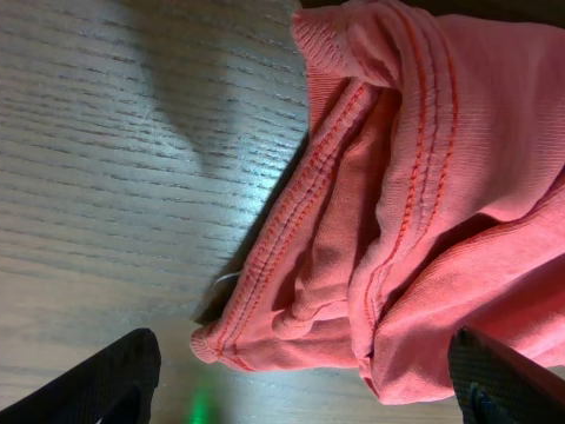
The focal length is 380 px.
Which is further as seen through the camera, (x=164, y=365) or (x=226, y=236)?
(x=164, y=365)

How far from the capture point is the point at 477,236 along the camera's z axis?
0.12m

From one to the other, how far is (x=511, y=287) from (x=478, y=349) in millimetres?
78

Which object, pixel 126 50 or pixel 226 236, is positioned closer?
pixel 126 50

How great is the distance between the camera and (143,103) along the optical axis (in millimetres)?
112

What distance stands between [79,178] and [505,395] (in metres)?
0.13

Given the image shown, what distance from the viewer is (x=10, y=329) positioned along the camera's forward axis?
0.564 ft

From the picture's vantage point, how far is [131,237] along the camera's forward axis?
0.14 metres

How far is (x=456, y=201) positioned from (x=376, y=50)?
3.8 cm

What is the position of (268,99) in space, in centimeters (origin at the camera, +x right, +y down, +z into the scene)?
(-0.4, -3.3, 11.3)

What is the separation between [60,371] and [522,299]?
0.21 m

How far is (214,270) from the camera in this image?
0.16m

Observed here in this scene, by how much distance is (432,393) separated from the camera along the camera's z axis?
0.15m

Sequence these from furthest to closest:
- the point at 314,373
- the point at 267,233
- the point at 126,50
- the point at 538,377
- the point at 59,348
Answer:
the point at 314,373 → the point at 59,348 → the point at 267,233 → the point at 126,50 → the point at 538,377

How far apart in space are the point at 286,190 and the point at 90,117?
0.204 ft

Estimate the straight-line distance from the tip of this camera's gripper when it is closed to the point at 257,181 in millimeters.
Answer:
58

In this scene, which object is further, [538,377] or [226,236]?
[226,236]

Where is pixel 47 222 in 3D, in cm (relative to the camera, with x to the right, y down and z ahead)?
(-8.1, 0.3, 13.7)

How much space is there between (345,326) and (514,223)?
92 mm

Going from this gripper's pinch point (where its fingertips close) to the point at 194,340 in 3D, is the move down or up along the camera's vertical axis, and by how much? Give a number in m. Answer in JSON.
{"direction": "down", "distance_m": 0.023}

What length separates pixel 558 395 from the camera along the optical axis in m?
0.06

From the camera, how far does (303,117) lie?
0.12 meters

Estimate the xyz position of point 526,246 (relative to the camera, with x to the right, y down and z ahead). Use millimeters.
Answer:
(71, 10, 106)

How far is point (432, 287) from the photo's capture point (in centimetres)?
13.3

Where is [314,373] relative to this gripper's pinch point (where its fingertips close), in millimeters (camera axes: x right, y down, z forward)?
(14, 56, 116)

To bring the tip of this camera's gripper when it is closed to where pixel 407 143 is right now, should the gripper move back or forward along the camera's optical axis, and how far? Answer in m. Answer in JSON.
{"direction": "back", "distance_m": 0.020}

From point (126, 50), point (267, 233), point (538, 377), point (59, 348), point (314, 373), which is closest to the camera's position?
point (538, 377)
